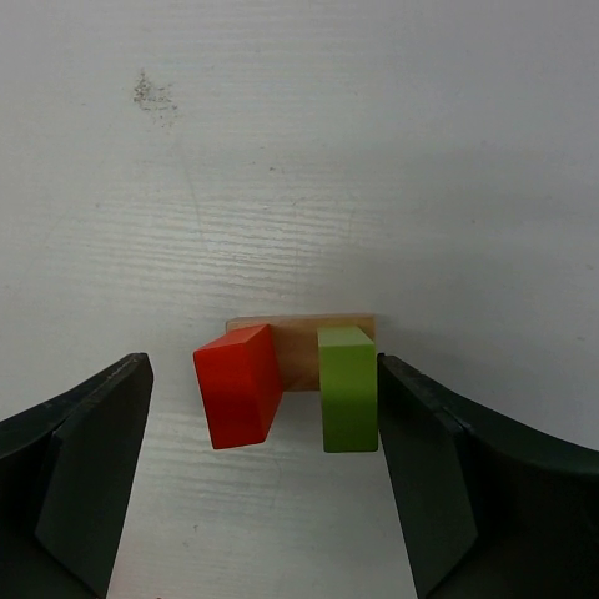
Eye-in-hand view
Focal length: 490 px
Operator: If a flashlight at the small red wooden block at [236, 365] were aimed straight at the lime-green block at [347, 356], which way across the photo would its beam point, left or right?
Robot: Right.
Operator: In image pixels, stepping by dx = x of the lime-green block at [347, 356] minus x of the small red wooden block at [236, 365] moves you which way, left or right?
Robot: Right.
